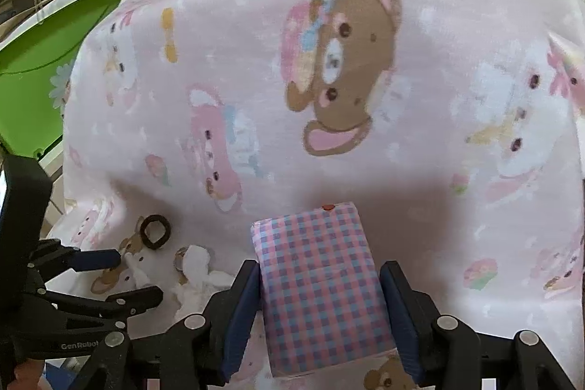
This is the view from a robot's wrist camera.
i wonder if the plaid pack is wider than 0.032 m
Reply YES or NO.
YES.
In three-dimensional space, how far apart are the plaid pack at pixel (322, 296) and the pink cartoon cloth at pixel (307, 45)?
0.106 m.
